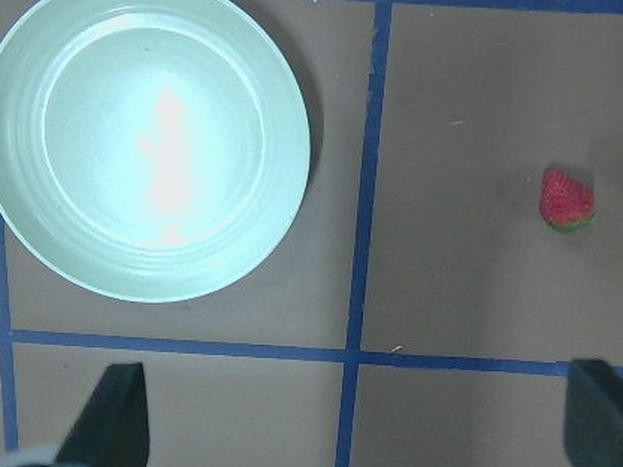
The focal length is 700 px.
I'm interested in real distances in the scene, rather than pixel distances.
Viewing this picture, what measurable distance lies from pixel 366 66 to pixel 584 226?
0.565ft

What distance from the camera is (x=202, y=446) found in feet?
1.650

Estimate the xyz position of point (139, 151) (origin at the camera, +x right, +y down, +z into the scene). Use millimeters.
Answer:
(-106, -51, 428)

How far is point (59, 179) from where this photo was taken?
433mm

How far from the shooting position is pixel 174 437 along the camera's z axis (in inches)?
19.73

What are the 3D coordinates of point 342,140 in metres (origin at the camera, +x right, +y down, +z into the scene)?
(0.019, -0.057, 0.430)

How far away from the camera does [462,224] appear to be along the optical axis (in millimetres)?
446

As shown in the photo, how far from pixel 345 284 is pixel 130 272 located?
138 millimetres

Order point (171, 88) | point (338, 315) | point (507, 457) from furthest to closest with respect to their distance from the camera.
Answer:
1. point (507, 457)
2. point (338, 315)
3. point (171, 88)

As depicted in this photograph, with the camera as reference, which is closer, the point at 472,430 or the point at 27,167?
the point at 27,167

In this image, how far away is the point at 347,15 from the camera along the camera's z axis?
406 millimetres

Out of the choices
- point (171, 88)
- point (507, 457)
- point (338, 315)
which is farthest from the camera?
point (507, 457)

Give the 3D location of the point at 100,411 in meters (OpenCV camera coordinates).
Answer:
(-0.037, 0.031, 0.123)

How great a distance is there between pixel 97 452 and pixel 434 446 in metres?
0.420

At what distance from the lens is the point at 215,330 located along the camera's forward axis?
473mm

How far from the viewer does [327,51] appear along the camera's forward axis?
1.355 ft

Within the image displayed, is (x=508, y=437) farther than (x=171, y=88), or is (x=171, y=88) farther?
(x=508, y=437)

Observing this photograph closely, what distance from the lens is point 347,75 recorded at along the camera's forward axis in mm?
417

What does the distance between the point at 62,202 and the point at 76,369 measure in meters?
0.124

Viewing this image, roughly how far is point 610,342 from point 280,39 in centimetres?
29.3

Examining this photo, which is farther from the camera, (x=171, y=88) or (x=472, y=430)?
(x=472, y=430)

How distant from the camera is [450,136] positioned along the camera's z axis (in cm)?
42.8

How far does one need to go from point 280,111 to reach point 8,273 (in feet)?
0.703
